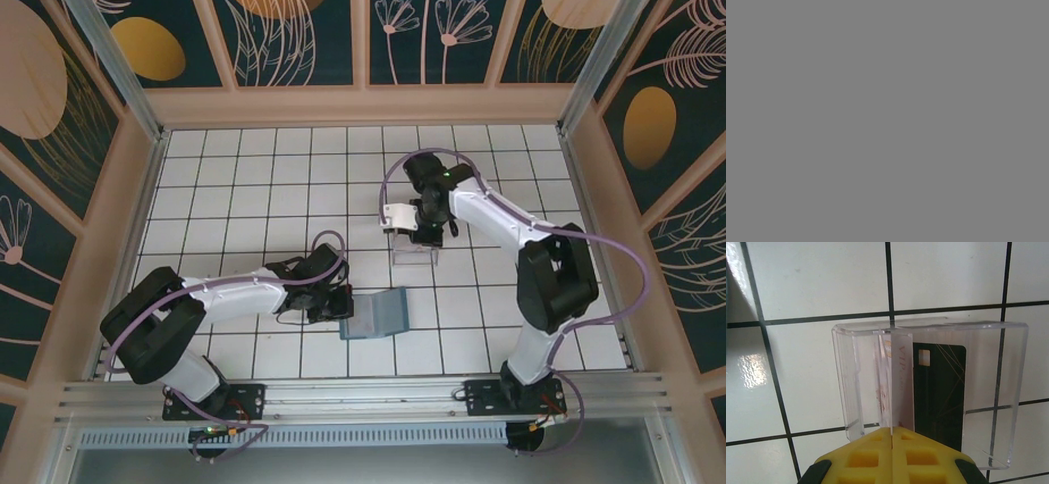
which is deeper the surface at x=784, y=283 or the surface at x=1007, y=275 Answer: The surface at x=1007, y=275.
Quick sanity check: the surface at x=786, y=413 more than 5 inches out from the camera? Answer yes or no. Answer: Yes.
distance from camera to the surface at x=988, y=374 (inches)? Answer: 7.2 inches.
